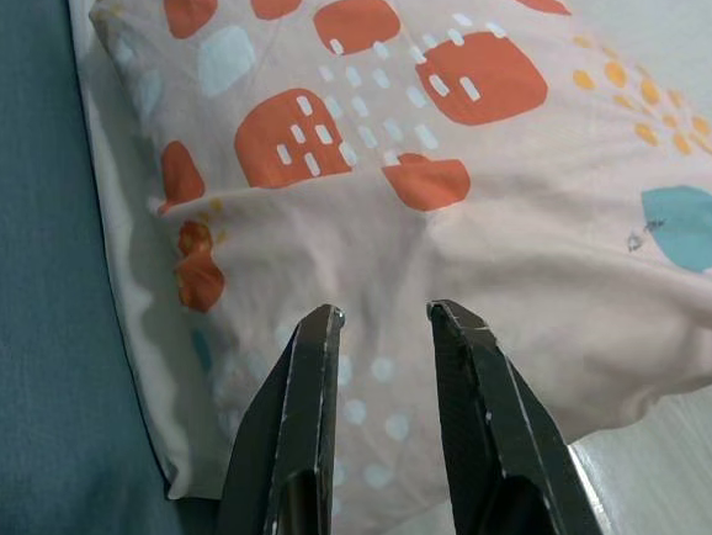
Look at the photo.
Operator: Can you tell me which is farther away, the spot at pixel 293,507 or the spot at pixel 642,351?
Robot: the spot at pixel 642,351
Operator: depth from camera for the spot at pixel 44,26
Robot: 459 millimeters
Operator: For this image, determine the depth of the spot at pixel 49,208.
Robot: 341 millimeters
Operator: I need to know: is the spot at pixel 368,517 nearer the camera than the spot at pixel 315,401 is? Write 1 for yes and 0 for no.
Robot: 0
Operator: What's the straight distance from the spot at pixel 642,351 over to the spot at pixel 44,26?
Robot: 550 millimeters
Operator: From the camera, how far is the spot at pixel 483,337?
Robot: 89 millimeters
